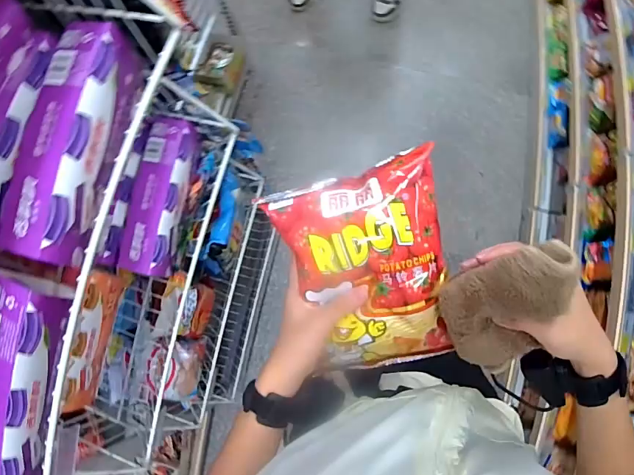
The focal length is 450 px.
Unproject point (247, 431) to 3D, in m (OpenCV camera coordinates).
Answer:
(-0.067, 0.189, 0.404)

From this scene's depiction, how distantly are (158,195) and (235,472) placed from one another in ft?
1.460

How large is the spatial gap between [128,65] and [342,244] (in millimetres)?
328

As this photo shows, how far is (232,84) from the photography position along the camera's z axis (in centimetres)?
143.3

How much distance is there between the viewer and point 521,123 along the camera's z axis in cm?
148.4

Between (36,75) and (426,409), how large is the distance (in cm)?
52.8

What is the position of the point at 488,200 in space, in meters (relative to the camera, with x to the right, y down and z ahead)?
(0.583, -0.118, 1.454)

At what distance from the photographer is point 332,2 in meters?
1.607

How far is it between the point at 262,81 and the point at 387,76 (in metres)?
0.474

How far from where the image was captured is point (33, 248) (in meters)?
0.377

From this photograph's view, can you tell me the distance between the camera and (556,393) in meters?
0.376

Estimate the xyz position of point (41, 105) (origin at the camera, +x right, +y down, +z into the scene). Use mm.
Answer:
(-297, -131, 402)

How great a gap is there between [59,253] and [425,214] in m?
0.355

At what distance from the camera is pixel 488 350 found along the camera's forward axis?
34.3 cm

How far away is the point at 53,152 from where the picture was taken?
388 millimetres

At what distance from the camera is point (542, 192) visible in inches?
50.74

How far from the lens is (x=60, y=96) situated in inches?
15.55
